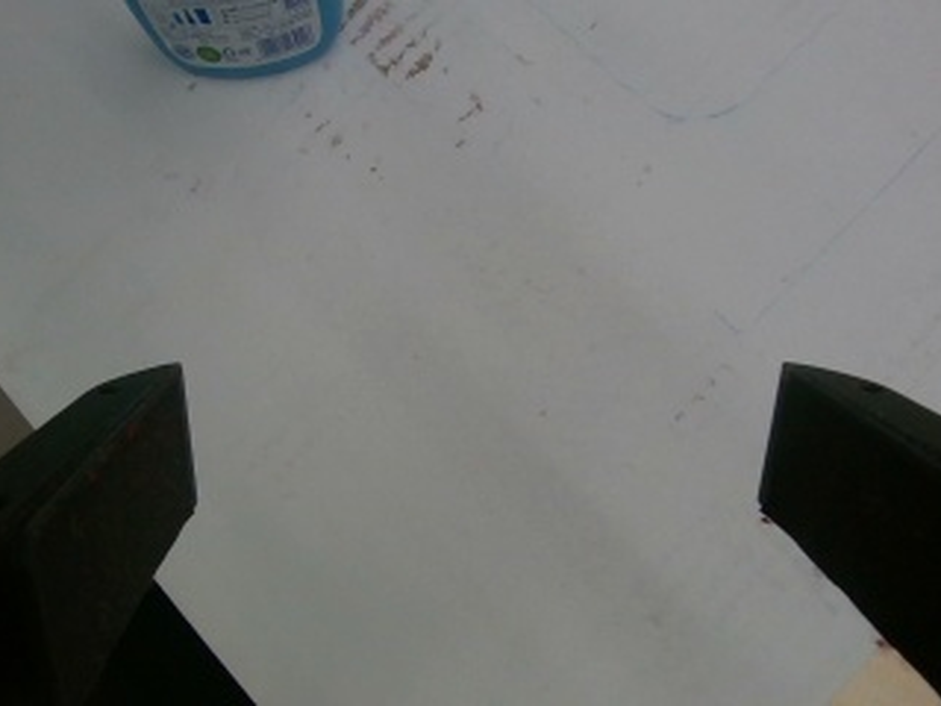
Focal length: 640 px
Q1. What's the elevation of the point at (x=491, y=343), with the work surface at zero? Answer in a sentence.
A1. The point at (x=491, y=343) is 0.000 metres above the work surface.

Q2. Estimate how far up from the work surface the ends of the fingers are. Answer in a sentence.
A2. The tool tip's height over the work surface is 0.159 metres.

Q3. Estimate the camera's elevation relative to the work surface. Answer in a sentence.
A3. The lens's height over the work surface is 0.271 metres.

